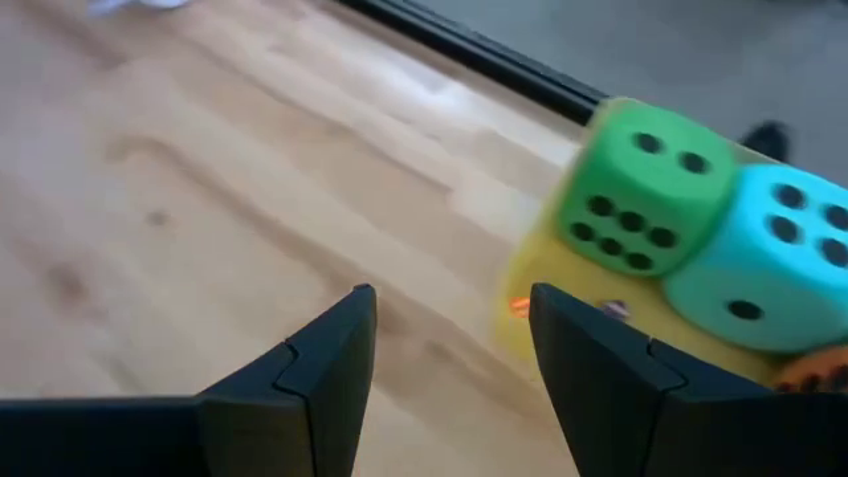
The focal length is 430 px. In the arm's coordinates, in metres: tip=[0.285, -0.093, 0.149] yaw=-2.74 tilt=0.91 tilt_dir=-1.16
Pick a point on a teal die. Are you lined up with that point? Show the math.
Teal die: at (758, 289)
Going straight down, the gripper lands at: (445, 416)
Error right in the picture ≈ 0.168 m
Error up in the picture ≈ 0.055 m
Picture right, in the arm's axes = (cos(yaw), sin(yaw)) = (cos(-2.74), sin(-2.74)) = (-0.920, -0.391)
Picture up, in the arm's axes = (-sin(yaw), cos(yaw)) = (0.391, -0.920)
Move = error right × picture right + error up × picture up = 0.168 × (-0.920, -0.391) + 0.055 × (0.391, -0.920) = (-0.133, -0.116) m
Goal = tip + move = (0.285, -0.093) + (-0.133, -0.116) = (0.152, -0.209) m
Length of the move = √((-0.133)² + (-0.116)²) = 0.176 m
Lined up (within 0.02 m)? 0.176 ≥ 0.02, so no
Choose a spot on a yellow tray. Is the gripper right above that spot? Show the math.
Yellow tray: at (546, 263)
Going straight down, the gripper lands at: (445, 416)
Error right in the picture ≈ 0.073 m
Error up in the picture ≈ 0.100 m
Picture right, in the arm's axes = (cos(yaw), sin(yaw)) = (cos(-2.74), sin(-2.74)) = (-0.920, -0.391)
Picture up, in the arm's axes = (-sin(yaw), cos(yaw)) = (0.391, -0.920)
Move = error right × picture right + error up × picture up = 0.073 × (-0.920, -0.391) + 0.100 × (0.391, -0.920) = (-0.028, -0.121) m
Goal = tip + move = (0.285, -0.093) + (-0.028, -0.121) = (0.257, -0.214) m
Length of the move = √((-0.028)² + (-0.121)²) = 0.124 m
Lined up (within 0.02 m)? 0.124 ≥ 0.02, so no
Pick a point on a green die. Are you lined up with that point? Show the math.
Green die: at (649, 192)
Going straight down, the gripper lands at: (445, 416)
Error right in the picture ≈ 0.113 m
Error up in the picture ≈ 0.103 m
Picture right, in the arm's axes = (cos(yaw), sin(yaw)) = (cos(-2.74), sin(-2.74)) = (-0.920, -0.391)
Picture up, in the arm's axes = (-sin(yaw), cos(yaw)) = (0.391, -0.920)
Move = error right × picture right + error up × picture up = 0.113 × (-0.920, -0.391) + 0.103 × (0.391, -0.920) = (-0.064, -0.139) m
Goal = tip + move = (0.285, -0.093) + (-0.064, -0.139) = (0.221, -0.232) m
Length of the move = √((-0.064)² + (-0.139)²) = 0.153 m
Lined up (within 0.02 m)? 0.153 ≥ 0.02, so no
